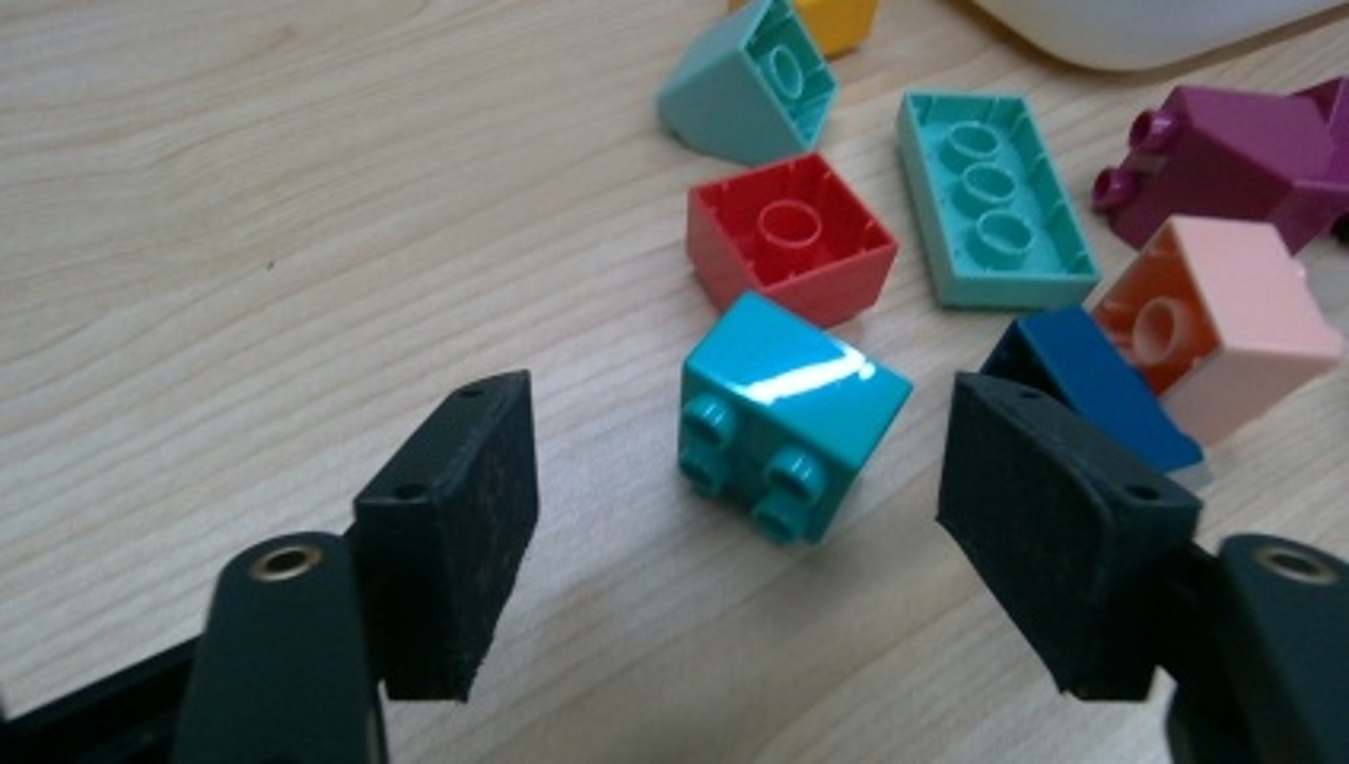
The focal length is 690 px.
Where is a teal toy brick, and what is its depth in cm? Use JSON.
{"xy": [790, 402], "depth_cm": 10.5}
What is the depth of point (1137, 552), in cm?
6.5
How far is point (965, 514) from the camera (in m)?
0.092
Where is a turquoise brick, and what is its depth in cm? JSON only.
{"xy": [746, 90], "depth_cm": 16.4}
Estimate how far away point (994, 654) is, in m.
0.116
